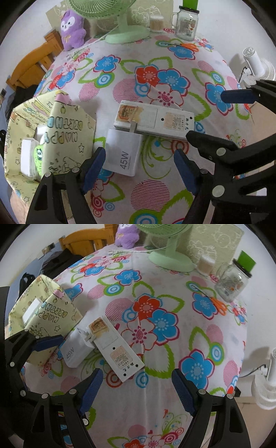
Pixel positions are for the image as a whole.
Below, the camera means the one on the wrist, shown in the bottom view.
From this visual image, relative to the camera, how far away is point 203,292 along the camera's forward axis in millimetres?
241

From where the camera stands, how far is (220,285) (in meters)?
0.220

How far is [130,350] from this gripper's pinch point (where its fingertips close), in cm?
4.4

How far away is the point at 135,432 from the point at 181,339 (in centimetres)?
19.2

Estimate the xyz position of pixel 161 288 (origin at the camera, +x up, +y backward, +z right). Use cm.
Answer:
(13.4, -23.9, 6.0)

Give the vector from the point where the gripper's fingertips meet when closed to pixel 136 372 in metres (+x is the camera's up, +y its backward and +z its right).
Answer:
(-0.014, -0.043, -0.001)

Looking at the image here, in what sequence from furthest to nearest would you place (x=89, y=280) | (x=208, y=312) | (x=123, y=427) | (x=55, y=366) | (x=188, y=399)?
(x=89, y=280)
(x=208, y=312)
(x=55, y=366)
(x=123, y=427)
(x=188, y=399)

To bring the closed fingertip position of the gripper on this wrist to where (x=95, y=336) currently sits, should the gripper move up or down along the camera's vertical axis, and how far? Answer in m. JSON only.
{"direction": "up", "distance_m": 0.046}

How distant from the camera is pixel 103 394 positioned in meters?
0.159

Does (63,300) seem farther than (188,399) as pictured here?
Yes

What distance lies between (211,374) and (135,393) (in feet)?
0.502

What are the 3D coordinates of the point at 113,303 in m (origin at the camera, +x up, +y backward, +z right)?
(0.085, -0.222, -0.054)

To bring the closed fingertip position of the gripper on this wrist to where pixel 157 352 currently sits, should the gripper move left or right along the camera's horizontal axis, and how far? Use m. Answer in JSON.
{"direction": "right", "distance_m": 0.034}

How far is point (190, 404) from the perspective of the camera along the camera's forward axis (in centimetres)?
6.6

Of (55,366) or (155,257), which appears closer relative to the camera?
(55,366)

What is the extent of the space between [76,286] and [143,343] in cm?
26.9

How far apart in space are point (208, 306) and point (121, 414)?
315 millimetres

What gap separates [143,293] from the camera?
0.232m

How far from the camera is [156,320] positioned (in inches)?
8.12

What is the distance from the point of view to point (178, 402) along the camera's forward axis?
0.501 feet

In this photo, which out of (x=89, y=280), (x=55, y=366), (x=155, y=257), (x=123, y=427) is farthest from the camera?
(x=155, y=257)

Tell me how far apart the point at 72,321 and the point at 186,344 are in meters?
0.234

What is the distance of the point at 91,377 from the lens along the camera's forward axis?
9.3cm

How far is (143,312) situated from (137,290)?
0.070 m

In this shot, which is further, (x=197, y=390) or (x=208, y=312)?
(x=208, y=312)

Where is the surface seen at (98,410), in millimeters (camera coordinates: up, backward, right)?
(-120, -149, -67)

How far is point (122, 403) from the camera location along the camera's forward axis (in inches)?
6.09
